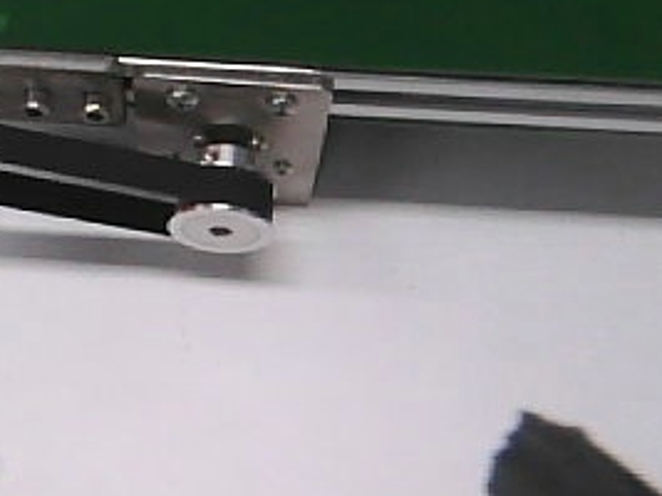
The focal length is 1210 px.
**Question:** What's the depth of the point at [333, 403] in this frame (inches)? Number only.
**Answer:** 13.1

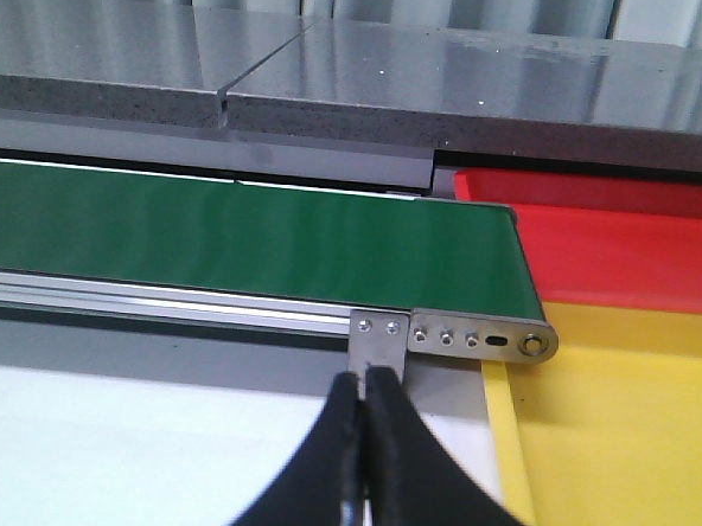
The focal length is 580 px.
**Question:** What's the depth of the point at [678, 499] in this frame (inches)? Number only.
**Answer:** 11.8

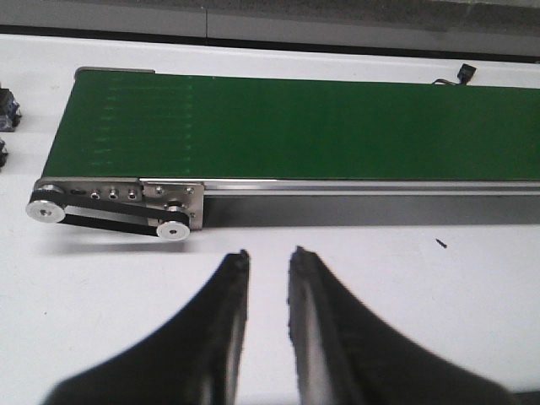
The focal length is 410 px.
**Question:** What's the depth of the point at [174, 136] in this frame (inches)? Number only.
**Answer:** 14.9

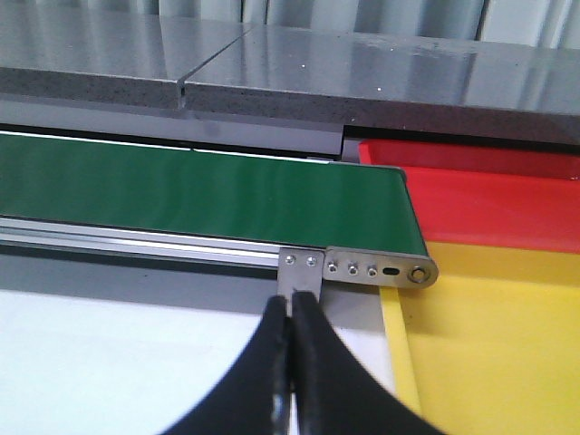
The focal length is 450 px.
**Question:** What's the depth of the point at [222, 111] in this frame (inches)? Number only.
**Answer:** 24.0

